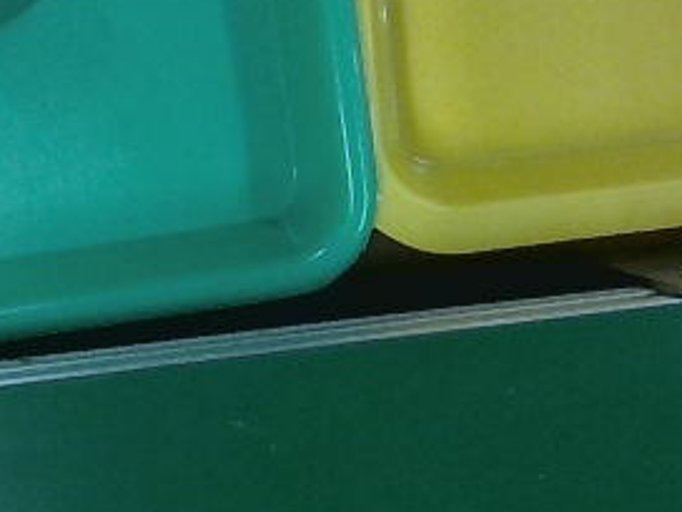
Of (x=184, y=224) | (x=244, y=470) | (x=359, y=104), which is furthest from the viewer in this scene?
(x=184, y=224)

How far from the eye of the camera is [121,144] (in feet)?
1.15

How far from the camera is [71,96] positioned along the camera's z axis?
1.133 feet

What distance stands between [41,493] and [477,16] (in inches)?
7.52

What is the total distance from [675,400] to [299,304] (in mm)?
111

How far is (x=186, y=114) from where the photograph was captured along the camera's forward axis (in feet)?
1.15

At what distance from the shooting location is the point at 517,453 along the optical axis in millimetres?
317

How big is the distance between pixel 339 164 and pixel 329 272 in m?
0.03

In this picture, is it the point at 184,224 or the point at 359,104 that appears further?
the point at 184,224

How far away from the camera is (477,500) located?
31.8 cm

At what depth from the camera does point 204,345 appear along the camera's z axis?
0.31m

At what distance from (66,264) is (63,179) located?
0.085ft

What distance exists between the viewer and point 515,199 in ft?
1.14

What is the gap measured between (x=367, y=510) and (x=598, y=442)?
0.07m

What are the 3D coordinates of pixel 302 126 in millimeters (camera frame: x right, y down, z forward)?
(-12, -37, 344)

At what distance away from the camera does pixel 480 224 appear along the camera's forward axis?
13.59 inches

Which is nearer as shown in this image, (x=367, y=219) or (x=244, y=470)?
(x=244, y=470)

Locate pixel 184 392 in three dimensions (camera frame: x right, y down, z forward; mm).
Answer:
(-41, 36, 302)

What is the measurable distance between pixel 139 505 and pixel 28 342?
0.06 m

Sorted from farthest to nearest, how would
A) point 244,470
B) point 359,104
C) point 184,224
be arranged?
point 184,224 → point 359,104 → point 244,470

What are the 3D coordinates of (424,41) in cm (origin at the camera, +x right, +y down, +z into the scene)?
(2.5, -6.4, 36.3)

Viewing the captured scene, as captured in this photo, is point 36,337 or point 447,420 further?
point 36,337

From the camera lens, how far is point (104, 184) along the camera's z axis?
1.149 ft
